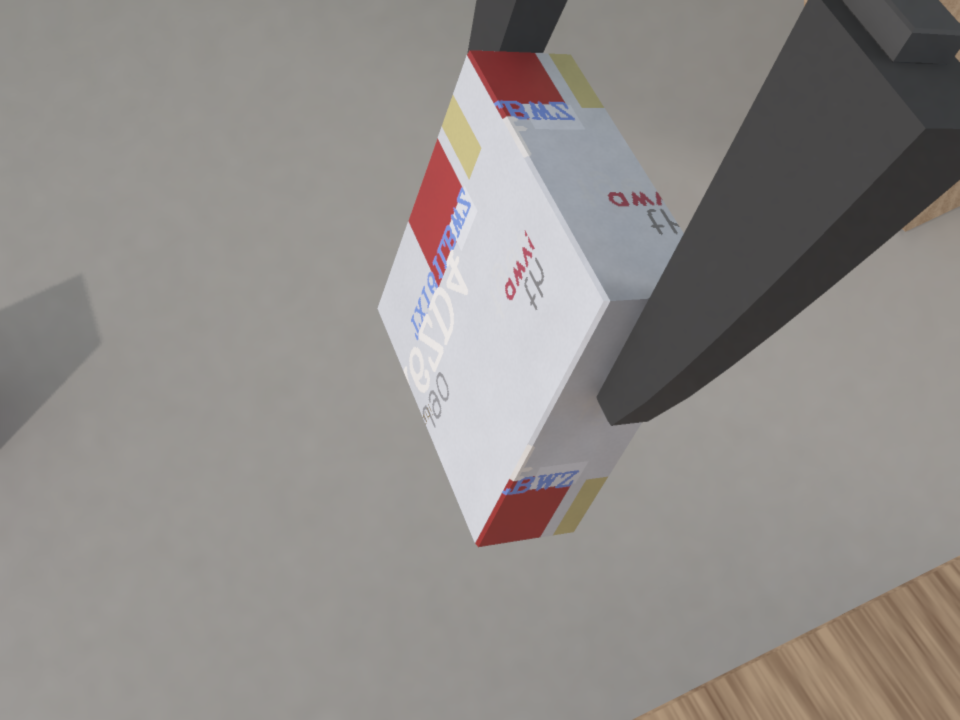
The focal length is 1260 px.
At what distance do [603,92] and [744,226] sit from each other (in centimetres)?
143.1

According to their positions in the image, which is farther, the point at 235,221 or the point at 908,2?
the point at 235,221

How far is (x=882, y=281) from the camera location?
132.0 centimetres

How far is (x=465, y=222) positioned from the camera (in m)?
0.287

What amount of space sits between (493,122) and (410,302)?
0.063 m

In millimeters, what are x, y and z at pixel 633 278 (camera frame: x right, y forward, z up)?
(30, 244, 16)

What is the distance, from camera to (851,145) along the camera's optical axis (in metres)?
0.185

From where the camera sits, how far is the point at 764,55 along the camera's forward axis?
62.13 inches

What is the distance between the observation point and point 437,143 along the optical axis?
297mm

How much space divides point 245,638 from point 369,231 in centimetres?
53.9

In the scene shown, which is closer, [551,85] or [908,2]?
[908,2]

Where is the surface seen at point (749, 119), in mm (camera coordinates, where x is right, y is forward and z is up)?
(44, 206, 39)

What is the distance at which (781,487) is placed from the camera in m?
1.194

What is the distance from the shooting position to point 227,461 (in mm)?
1359

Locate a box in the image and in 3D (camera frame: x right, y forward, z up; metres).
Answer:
(524, 291), at (0.009, 0.265, 0.014)

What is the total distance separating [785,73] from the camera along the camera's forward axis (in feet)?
0.645

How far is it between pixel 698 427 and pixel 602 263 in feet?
3.393

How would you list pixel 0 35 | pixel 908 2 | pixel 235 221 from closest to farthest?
1. pixel 908 2
2. pixel 235 221
3. pixel 0 35
